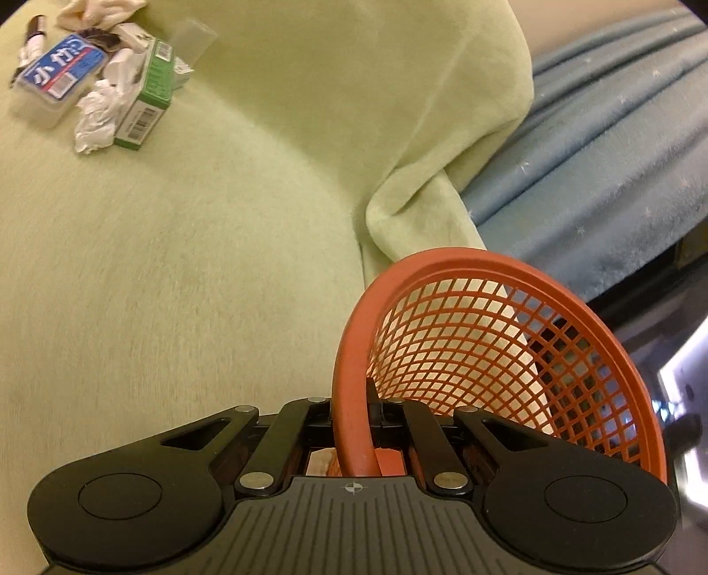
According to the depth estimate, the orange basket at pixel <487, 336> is 0.198 meters from the camera.
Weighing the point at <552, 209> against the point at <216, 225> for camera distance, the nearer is the point at <216, 225>.
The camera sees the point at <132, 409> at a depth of 0.139 meters.
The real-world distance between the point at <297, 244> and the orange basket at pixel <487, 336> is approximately 0.217 meters.
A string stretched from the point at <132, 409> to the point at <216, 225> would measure 0.164 meters.
